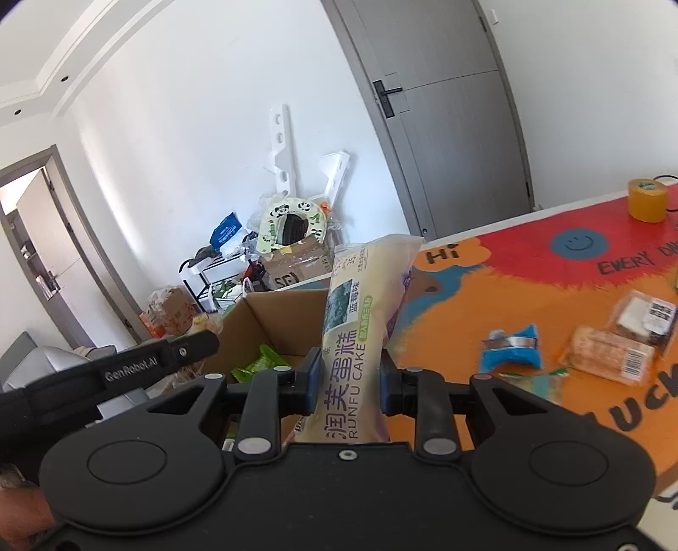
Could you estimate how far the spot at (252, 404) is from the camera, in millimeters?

Depth: 74 mm.

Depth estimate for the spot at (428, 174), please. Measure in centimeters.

Estimated at 178.7 cm.

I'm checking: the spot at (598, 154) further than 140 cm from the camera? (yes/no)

No

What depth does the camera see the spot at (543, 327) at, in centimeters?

Around 28.5 cm.

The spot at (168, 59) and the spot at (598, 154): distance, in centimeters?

Around 245.4 cm, point to point.

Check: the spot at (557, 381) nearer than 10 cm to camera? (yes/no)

No

